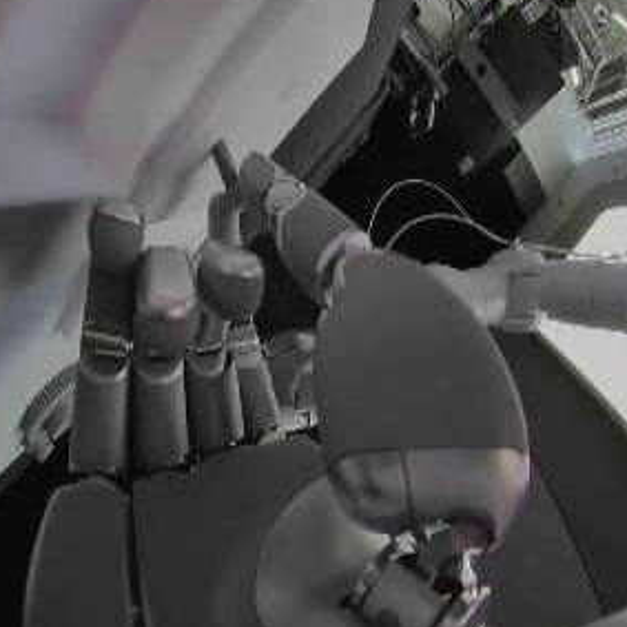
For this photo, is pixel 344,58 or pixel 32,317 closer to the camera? Pixel 32,317.
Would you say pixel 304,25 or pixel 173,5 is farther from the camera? Pixel 304,25.
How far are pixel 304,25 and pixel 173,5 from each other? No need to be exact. 3 in.
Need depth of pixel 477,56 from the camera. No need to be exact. 32 in.
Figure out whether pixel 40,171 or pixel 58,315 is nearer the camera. Pixel 40,171.
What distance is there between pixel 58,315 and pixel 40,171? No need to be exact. 3 in.
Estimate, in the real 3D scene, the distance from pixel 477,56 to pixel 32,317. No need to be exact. 49 in.
